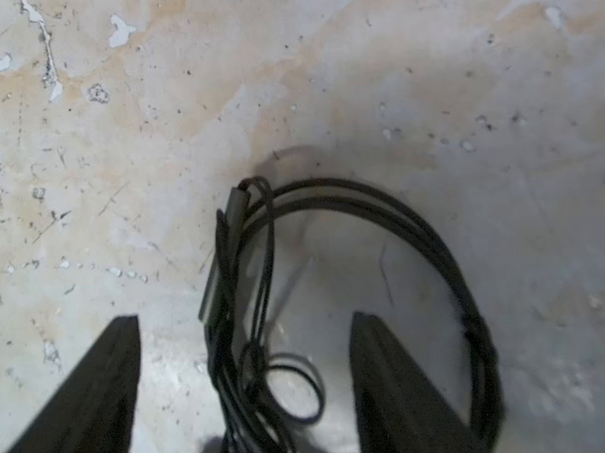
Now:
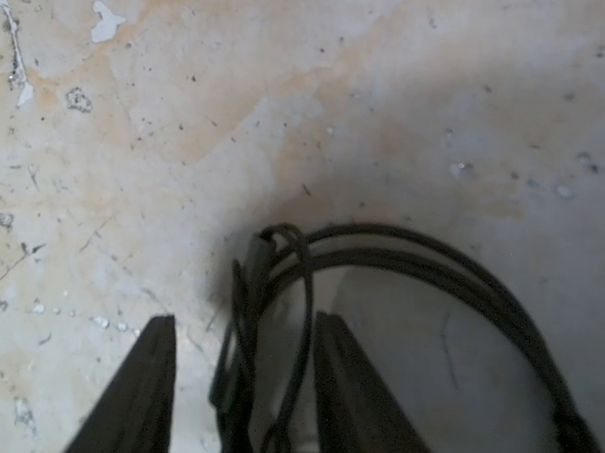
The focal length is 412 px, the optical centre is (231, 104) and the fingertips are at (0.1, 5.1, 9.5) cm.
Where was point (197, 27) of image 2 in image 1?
[191, 32]
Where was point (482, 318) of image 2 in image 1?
[409, 246]
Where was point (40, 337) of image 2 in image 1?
[65, 288]
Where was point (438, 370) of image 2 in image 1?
[377, 290]
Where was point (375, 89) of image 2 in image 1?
[326, 74]
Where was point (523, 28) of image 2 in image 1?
[434, 23]
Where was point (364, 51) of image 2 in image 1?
[318, 45]
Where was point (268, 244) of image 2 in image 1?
[244, 194]
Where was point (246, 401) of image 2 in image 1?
[229, 324]
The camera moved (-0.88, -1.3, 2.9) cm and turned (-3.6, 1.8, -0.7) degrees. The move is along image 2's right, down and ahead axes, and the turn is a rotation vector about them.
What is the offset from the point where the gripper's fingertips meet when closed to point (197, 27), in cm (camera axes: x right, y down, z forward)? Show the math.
In image 1: (191, 32)
Lens distortion: small
Without the rotation = (191, 32) rotated by (3.6, -1.8, 0.7) degrees = (178, 4)
Disparity in y = 4 - 27 = -23 px
Pixels from centre = 4 - 104 = -100 px
Depth = (focal length * move down - pixels from centre * move ahead) / disparity = (412 * (-1.3) - (-100) * 2.9) / (-23) = (-535.6 - (-290)) / (-23) = -245.6 / (-23) = 10.7 cm
Right of the camera = (x - centre x) * depth / focal length = (197 - 231) * 10.7 / 412 = -0.9 cm
Down from the camera = (y - centre y) * depth / focal length = (27 - 104) * 10.7 / 412 = -2.0 cm
Offset = (right, down, depth) - fingertips = (-0.9, -2.0, 10.7) - (0.1, 5.1, 9.5) = (-1.0, -7.1, 1.2) cm
Would the fingertips close on that exact spot? no
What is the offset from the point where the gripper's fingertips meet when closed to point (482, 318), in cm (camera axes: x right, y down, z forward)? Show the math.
In image 1: (409, 246)
Lens distortion: small
Without the rotation = (409, 246) rotated by (3.6, -1.8, 0.7) degrees = (389, 218)
Disparity in y = 218 - 318 = -100 px
Pixels from centre = 218 - 104 = 114 px
Depth = (focal length * move down - pixels from centre * move ahead) / disparity = (412 * (-1.3) - 114 * 2.9) / (-100) = (-535.6 - 330.6) / (-100) = -866.2 / (-100) = 8.7 cm
Right of the camera: about 5.3 cm
Down from the camera: about 4.2 cm
Offset = (right, down, depth) - fingertips = (5.3, 4.2, 8.7) - (0.1, 5.1, 9.5) = (5.2, -0.9, -0.8) cm
Would the fingertips close on that exact spot? no
